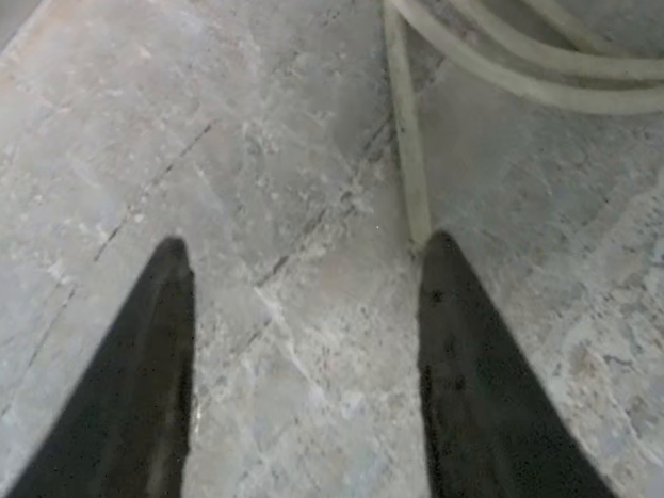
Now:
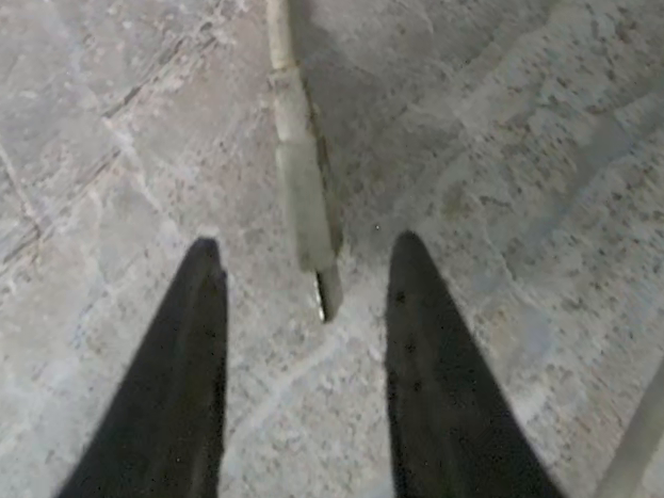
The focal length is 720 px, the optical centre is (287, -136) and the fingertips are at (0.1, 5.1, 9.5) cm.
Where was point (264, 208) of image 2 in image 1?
[404, 373]
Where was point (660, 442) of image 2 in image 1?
out of view
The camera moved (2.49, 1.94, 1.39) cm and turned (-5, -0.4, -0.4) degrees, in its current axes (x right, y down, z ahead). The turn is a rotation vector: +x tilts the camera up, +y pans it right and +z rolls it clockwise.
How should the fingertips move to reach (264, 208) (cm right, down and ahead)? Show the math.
Match in image 1: (404, 373)
Lens distortion: small
With the camera's turn undone = (404, 373) rotated by (5, 0.4, 0.4) degrees = (399, 285)
Parallax in x = 399 - 264 = 135 px
Pixels from centre = 399 - 287 = 112 px
Depth = (focal length * move right - pixels from centre * move ahead) / parallax = (720 * 2.49 - 112 * 1.39) / 135 = (1792.8 - 155.68) / 135 = 1637.12 / 135 = 12.1 cm
Right of the camera: about -0.4 cm
Down from the camera: about 5.4 cm
From the fingertips = (right, down, depth) - fingertips = (-0.4, 5.4, 12.1) - (0.1, 5.1, 9.5) = (-0.5, 0.3, 2.6) cm
If I closed now, would that point be between the fingertips? no
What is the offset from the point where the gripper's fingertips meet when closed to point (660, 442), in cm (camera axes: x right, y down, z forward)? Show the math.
Match in image 1: out of view, so can't triangulate
Estimated depth: about 12.5 cm
Right of the camera: about 6.5 cm
Down from the camera: about 9.4 cm
From the fingertips = (right, down, depth) - fingertips = (6.5, 9.4, 12.5) - (0.1, 5.1, 9.5) = (6.4, 4.3, 3.0) cm
If I closed now, would that point be between the fingertips? no
